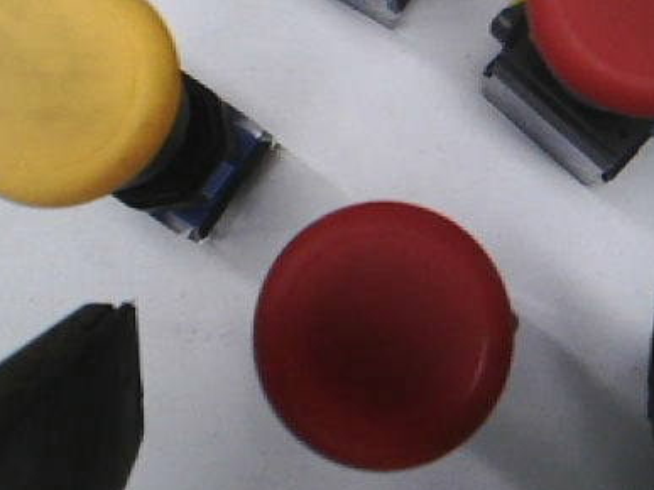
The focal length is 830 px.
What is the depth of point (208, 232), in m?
0.186
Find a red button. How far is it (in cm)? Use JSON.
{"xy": [384, 333], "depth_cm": 11.9}
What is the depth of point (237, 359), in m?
0.194
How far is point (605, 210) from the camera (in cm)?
19.5
